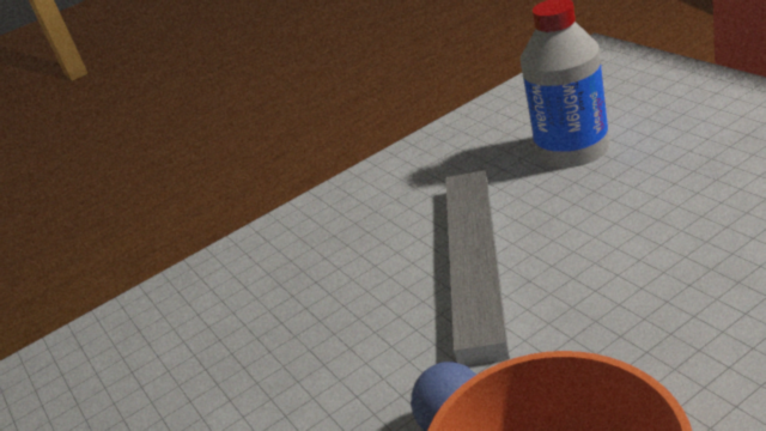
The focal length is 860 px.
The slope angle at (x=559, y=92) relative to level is 90°.
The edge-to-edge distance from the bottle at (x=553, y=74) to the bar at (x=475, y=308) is 4.9 centimeters.
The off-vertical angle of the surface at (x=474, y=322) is 90°.
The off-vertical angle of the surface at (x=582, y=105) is 0°.
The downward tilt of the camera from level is 33°.
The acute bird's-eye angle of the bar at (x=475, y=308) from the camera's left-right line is 88°.
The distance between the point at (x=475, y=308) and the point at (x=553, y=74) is 19.8 centimeters.
